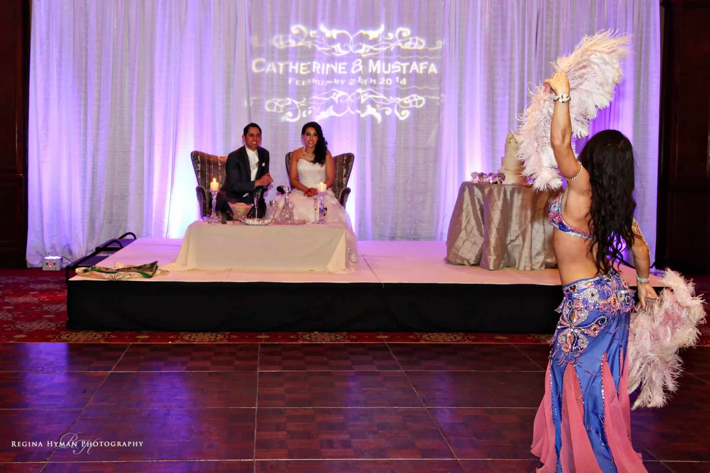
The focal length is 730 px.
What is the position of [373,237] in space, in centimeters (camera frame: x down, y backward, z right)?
(1, -818, 21)

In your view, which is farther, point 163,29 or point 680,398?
point 163,29

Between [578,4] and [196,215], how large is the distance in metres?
4.89

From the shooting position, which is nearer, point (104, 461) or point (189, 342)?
point (104, 461)

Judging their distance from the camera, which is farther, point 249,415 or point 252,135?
point 252,135

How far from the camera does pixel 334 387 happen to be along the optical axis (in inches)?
146

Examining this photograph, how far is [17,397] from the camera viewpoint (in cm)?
344

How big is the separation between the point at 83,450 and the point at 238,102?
18.2 feet

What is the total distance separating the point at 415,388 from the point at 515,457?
92 cm

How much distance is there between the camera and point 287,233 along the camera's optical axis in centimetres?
529

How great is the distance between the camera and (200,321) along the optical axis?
4844 mm

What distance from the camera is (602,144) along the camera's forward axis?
2.36 metres

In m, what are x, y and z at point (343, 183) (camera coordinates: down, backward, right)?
(-0.54, -7.41, -0.11)

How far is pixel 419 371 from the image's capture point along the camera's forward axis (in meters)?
4.04

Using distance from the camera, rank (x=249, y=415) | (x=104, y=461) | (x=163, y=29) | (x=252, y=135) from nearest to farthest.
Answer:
1. (x=104, y=461)
2. (x=249, y=415)
3. (x=252, y=135)
4. (x=163, y=29)

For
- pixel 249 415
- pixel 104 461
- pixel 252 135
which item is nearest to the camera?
pixel 104 461

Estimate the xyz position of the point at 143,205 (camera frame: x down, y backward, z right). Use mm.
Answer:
(-338, -7926, -2307)

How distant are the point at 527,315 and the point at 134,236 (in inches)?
171

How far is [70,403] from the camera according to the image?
133 inches

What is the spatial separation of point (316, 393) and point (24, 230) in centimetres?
527

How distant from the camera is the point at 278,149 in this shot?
26.3 feet

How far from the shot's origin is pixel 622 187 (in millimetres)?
2355

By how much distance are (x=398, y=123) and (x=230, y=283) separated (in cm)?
387
